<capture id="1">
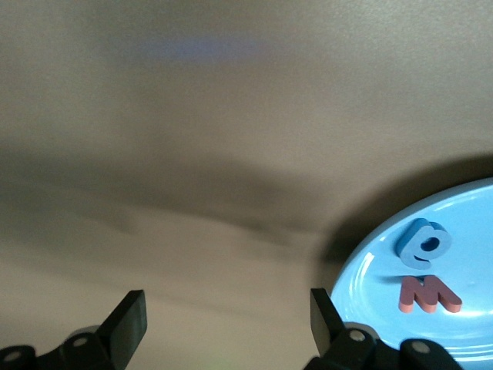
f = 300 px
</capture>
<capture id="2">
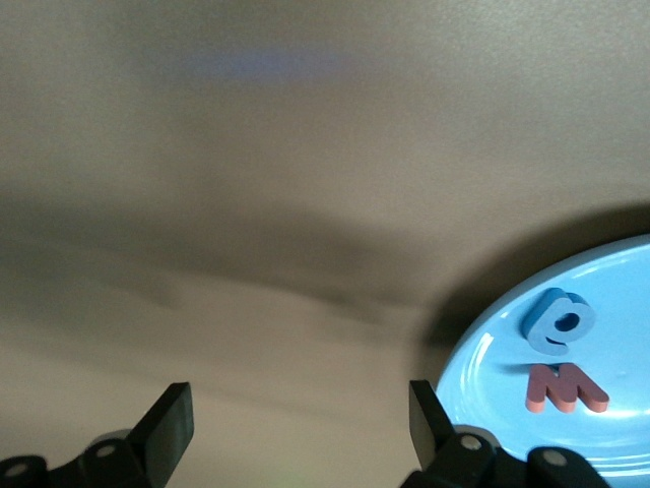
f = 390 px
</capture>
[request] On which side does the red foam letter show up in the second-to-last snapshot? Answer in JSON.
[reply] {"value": "right"}
